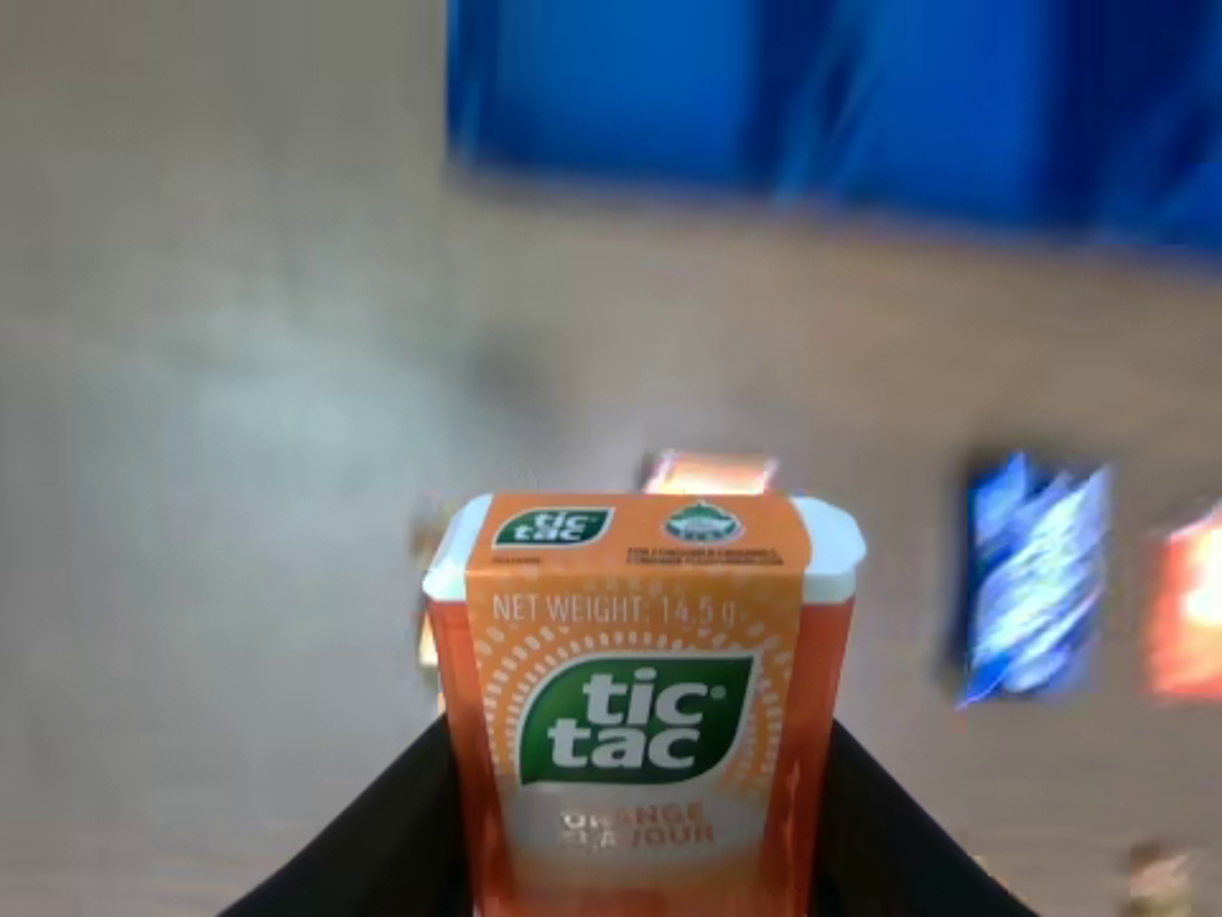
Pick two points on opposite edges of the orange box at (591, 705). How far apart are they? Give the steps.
True span ~ 3.4 cm
Endpoints: (449, 705), (831, 705)
Span in pixels = 831 - 449 = 382 px
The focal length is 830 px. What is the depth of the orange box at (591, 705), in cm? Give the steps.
Distance from the camera = focal length * true span / span in pixels = 830 * 3.4 / 382 = 7.4 cm
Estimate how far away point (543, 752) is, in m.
0.07
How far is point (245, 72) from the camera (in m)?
0.24
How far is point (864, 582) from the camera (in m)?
0.28
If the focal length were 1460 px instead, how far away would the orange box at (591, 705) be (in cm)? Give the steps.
Distance from the camera = focal length * true span / span in pixels = 1460 * 3.4 / 382 = 13.0 cm
